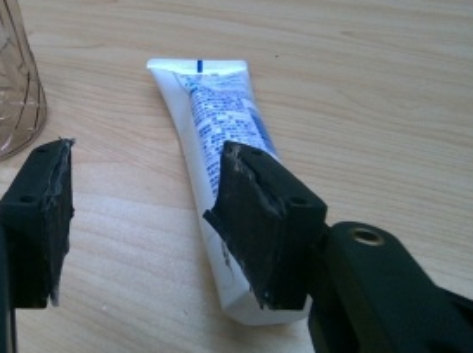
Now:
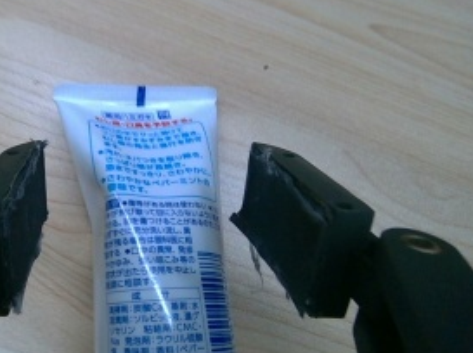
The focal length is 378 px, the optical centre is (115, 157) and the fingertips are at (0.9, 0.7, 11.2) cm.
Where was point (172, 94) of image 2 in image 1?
[218, 64]
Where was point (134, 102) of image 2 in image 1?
[195, 70]
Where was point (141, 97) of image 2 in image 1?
[199, 67]
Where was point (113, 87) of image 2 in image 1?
[182, 60]
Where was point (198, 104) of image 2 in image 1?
[236, 70]
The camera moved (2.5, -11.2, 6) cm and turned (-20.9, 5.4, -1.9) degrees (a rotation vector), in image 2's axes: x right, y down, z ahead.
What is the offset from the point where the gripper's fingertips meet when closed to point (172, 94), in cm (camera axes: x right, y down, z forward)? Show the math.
In image 1: (218, 64)
Lens distortion: small
Corrected for the turn = (218, 64) rotated by (20.9, -5.4, 1.9) degrees = (201, -97)
Disparity in y = -97 - 94 = -191 px
Pixels from centre = -97 - 157 = -254 px
Depth = (focal length × move down - pixels from centre × move ahead) / disparity = (378 × (-11.2) - (-254) × 6) / (-191) = (-4233.6 - (-1524)) / (-191) = -2709.6 / (-191) = 14.2 cm
Right of the camera = (x - centre x) × depth / focal length = (172 - 115) × 14.2 / 378 = 2.1 cm
Down from the camera = (y - centre y) × depth / focal length = (94 - 157) × 14.2 / 378 = -2.4 cm
Offset = (right, down, depth) - fingertips = (2.1, -2.4, 14.2) - (0.9, 0.7, 11.2) = (1.2, -3.1, 3.0) cm
Between the fingers? no
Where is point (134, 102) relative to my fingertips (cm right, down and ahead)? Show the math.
In image 1: (195, 70)
Lens distortion: small
Corrected for the turn = (195, 70) rotated by (20.9, -5.4, 1.9) degrees = (174, -91)
Disparity in y = -91 - 102 = -193 px
Pixels from centre = -91 - 157 = -248 px
Depth = (focal length × move down - pixels from centre × move ahead) / disparity = (378 × (-11.2) - (-248) × 6) / (-193) = (-4233.6 - (-1488)) / (-193) = -2745.6 / (-193) = 14.2 cm
Right of the camera = (x - centre x) × depth / focal length = (134 - 115) × 14.2 / 378 = 0.7 cm
Down from the camera = (y - centre y) × depth / focal length = (102 - 157) × 14.2 / 378 = -2.1 cm
Offset = (right, down, depth) - fingertips = (0.7, -2.1, 14.2) - (0.9, 0.7, 11.2) = (-0.2, -2.8, 3.0) cm
Between the fingers? no
